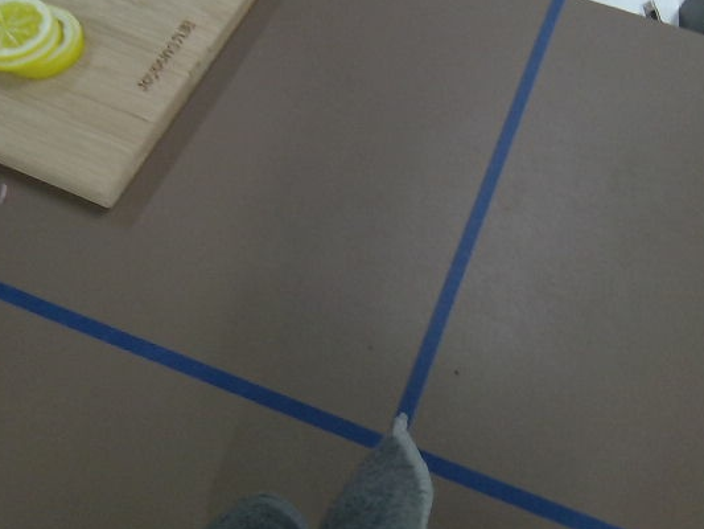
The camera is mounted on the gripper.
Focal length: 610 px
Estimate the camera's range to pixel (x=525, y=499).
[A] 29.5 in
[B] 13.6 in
[B] 13.6 in
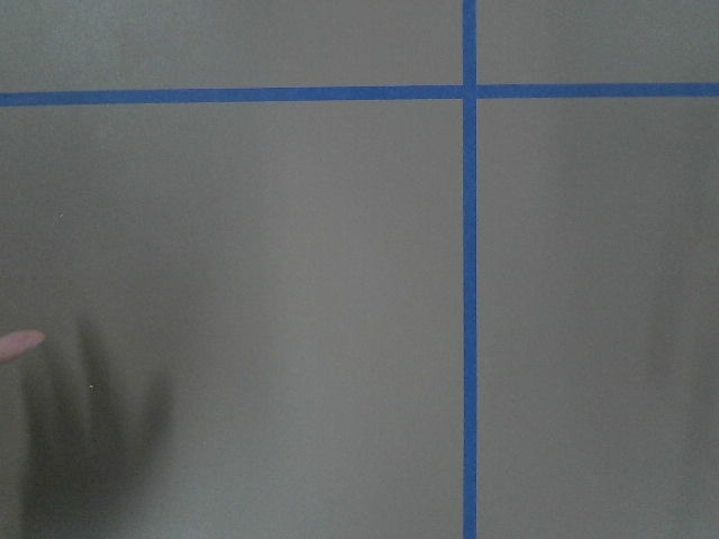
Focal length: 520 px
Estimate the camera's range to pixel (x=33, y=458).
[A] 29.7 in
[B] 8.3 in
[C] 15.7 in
[C] 15.7 in
